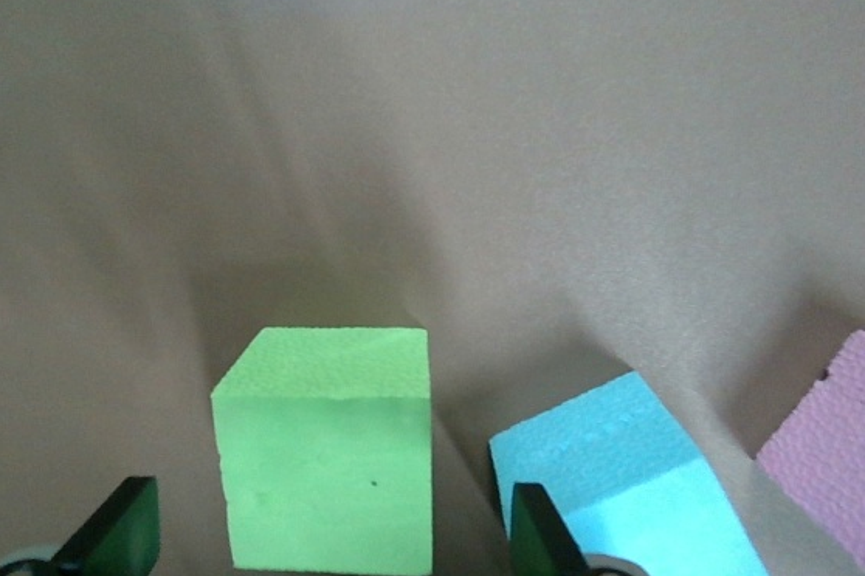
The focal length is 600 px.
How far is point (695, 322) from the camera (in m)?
0.21
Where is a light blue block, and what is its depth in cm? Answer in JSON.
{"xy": [639, 497], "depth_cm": 16.5}
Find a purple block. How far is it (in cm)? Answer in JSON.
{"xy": [814, 454], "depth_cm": 19.8}
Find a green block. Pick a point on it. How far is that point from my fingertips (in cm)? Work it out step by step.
Where the fingertips would meet: at (336, 513), depth ≈ 16.4 cm
Green block: at (323, 411), depth ≈ 16.5 cm
Ahead = object depth - fingertip depth = 16.5 - 16.4 = 0.1 cm
Right of the fingertips ≈ -0.4 cm
Down from the fingertips ≈ -2.8 cm
Total distance = √(ahead² + right² + down²) = √(0.1² + (-0.4)² + (-2.8)²) = 2.8 cm
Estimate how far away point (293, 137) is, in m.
0.20
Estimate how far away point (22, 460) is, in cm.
24.3
